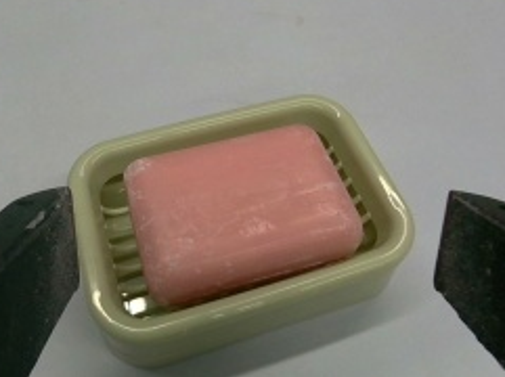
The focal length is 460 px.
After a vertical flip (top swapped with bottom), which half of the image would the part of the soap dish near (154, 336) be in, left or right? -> Left.
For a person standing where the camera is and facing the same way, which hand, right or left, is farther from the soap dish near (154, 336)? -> Right.
